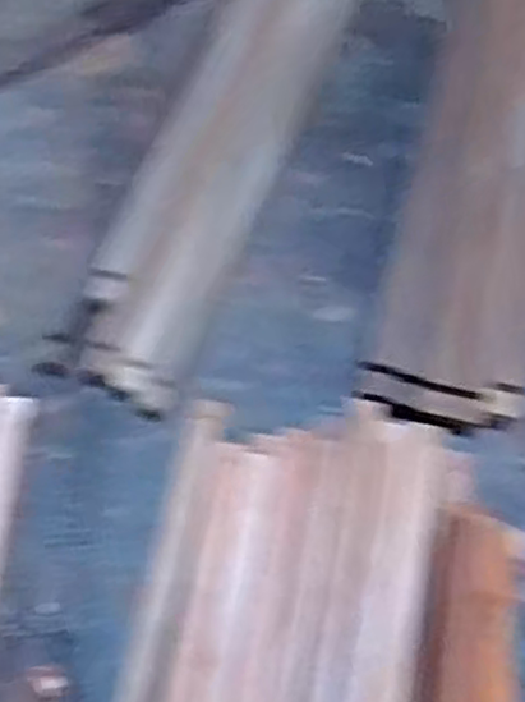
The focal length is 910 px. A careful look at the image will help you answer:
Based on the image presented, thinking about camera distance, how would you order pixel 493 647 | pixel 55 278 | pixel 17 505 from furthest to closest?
pixel 55 278 → pixel 17 505 → pixel 493 647

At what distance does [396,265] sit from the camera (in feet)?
2.133

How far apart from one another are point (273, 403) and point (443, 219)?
17.4 cm

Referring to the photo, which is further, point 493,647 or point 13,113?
point 13,113

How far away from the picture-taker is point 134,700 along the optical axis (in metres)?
0.513

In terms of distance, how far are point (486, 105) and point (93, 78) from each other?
292mm

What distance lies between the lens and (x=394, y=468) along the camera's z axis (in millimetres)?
574

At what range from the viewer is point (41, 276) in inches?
26.41

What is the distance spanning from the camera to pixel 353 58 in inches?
29.09

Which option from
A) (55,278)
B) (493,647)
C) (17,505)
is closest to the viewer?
(493,647)

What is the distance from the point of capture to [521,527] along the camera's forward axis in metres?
0.582

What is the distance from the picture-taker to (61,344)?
63.3cm

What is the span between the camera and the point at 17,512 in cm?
59.4

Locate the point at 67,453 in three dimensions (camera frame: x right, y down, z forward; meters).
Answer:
(-0.133, 0.069, 0.611)

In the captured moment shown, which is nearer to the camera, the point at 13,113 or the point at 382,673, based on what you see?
the point at 382,673

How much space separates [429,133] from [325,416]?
0.703 feet

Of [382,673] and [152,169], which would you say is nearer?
[382,673]

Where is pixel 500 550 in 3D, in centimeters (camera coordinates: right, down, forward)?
(14.9, 12.5, 56.8)

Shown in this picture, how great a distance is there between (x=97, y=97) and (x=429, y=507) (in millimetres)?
398

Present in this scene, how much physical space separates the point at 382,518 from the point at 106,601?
0.613ft

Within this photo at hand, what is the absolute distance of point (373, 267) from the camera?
65.5 cm

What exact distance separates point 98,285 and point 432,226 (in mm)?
233

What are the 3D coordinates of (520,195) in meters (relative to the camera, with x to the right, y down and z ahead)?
(0.177, -0.104, 0.672)
